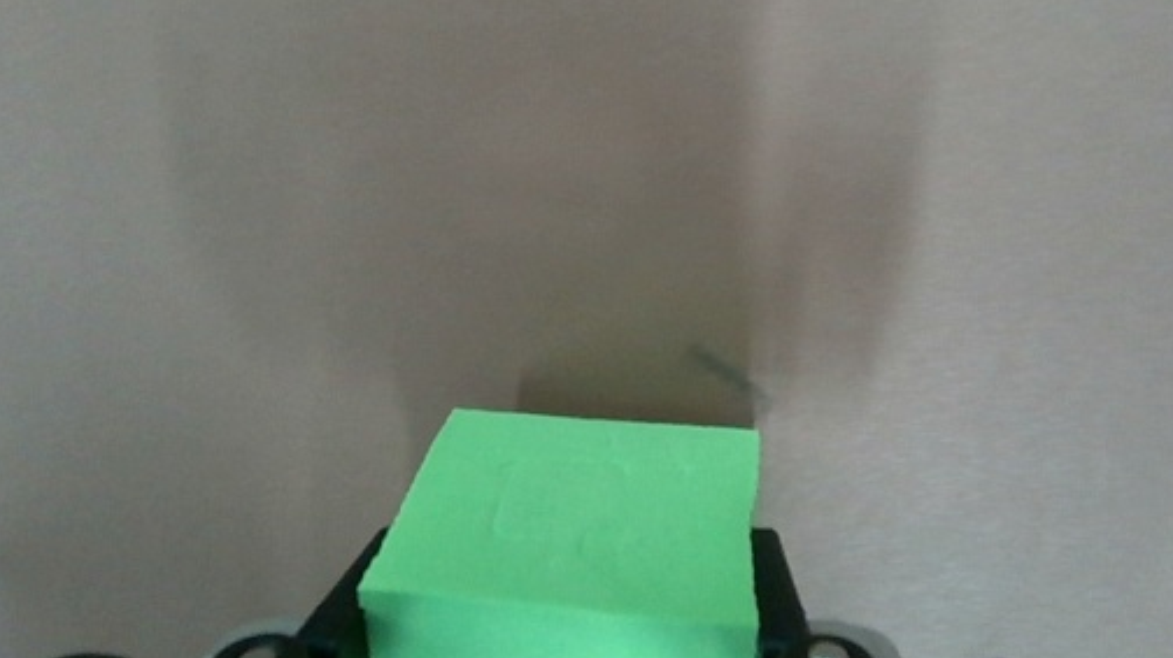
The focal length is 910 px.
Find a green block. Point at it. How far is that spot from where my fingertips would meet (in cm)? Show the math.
Where the fingertips would meet: at (574, 606), depth ≈ 16.4 cm
Green block: at (559, 582), depth ≈ 12.6 cm
Ahead = object depth − fingertip depth = 12.6 − 16.4 = -3.8 cm
Right of the fingertips ≈ 0.0 cm
Down from the fingertips ≈ -1.8 cm
Distance = √(ahead² + right² + down²) = √((-3.8)² + 0.0² + (-1.8)²) = 4.2 cm
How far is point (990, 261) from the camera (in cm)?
16.7
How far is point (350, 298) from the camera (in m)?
0.189
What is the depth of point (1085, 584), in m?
0.177
